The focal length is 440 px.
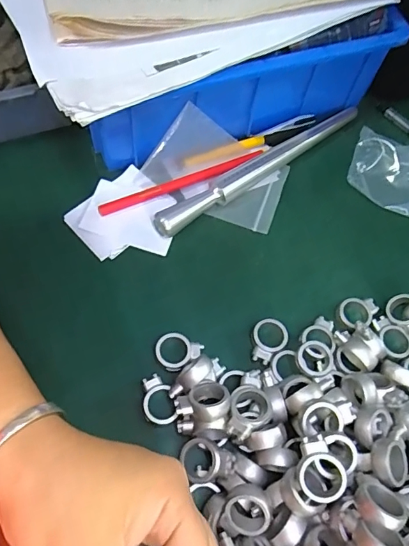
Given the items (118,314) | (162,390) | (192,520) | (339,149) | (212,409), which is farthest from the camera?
(339,149)

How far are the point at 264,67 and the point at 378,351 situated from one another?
0.755 feet

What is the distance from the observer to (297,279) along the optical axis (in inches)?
14.12

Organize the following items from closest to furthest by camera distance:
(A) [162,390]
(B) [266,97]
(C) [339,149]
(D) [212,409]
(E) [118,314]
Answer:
(D) [212,409] < (A) [162,390] < (E) [118,314] < (B) [266,97] < (C) [339,149]

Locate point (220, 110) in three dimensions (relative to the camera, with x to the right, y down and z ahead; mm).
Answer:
(14, -136, 368)

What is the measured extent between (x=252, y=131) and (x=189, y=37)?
0.104m

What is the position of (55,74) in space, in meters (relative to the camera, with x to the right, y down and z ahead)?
(-0.105, -0.141, 0.312)

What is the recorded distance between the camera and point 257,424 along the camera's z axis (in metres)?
0.265

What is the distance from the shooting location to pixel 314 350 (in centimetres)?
31.7

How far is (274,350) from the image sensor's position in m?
0.316

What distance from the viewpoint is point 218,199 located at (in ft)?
1.214

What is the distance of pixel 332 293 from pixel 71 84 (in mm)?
251

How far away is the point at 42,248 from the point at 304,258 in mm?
216

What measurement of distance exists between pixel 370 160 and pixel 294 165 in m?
0.070

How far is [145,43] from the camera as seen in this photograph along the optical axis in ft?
1.083

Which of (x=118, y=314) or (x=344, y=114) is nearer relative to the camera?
(x=118, y=314)

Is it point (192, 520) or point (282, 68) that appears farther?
point (282, 68)

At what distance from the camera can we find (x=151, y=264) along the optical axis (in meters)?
0.352

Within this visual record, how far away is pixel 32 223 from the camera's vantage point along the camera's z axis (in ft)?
1.195

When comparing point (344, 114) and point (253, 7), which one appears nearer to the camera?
point (253, 7)

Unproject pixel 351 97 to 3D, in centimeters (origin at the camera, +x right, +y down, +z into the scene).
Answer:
(14.2, -16.9, 42.2)

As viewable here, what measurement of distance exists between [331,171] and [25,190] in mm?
273

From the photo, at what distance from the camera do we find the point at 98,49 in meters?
0.328
